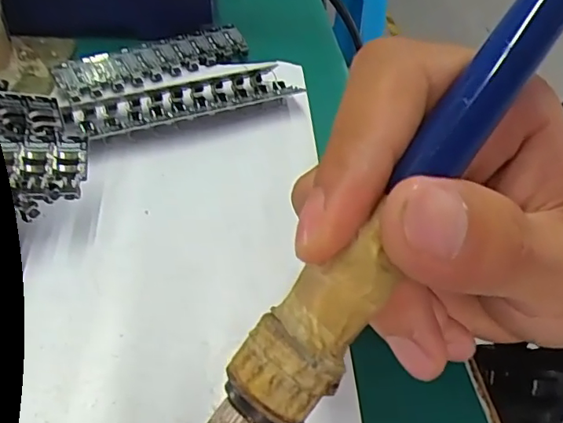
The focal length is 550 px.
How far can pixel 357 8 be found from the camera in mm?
1362

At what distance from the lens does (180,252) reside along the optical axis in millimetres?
211

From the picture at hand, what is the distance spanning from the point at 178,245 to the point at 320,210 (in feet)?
0.367

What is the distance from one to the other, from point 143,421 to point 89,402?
1.8 cm

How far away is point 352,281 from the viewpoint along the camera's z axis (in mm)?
116

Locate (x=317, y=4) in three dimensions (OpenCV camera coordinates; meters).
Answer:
(0.023, -0.131, 0.344)

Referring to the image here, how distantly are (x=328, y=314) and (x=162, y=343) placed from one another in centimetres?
8.5

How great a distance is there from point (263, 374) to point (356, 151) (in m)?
0.051

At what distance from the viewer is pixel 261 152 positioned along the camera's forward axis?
25.6 centimetres

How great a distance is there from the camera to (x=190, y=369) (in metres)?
0.174

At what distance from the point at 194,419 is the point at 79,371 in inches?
1.56

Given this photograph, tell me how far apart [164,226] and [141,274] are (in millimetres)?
26

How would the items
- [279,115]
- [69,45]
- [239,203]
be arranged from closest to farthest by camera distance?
[239,203] → [279,115] → [69,45]

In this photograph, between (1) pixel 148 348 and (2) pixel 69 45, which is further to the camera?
(2) pixel 69 45

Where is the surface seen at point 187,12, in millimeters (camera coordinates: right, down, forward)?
(-55, -117, 321)

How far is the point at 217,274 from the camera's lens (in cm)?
20.4

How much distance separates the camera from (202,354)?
7.01 inches

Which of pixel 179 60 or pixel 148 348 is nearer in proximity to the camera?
pixel 148 348

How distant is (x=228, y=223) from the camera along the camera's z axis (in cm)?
22.5

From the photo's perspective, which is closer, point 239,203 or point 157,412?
point 157,412

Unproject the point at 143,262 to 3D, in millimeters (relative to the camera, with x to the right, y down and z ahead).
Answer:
(-52, 19, 205)

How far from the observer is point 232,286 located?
20.0 cm

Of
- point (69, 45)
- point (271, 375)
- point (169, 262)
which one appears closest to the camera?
point (271, 375)
